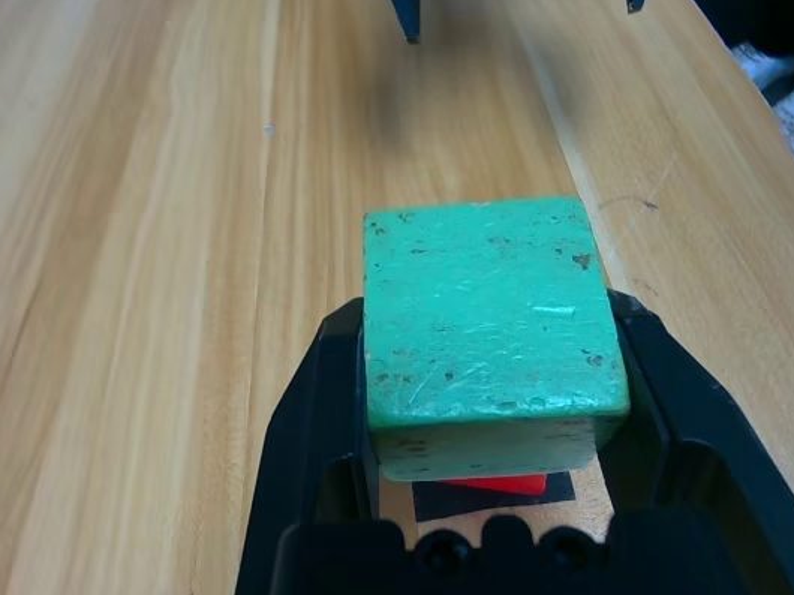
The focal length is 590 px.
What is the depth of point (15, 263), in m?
0.281
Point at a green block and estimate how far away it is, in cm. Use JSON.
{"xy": [496, 370], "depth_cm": 9.6}
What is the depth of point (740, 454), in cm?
7.7
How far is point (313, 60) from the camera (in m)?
0.335
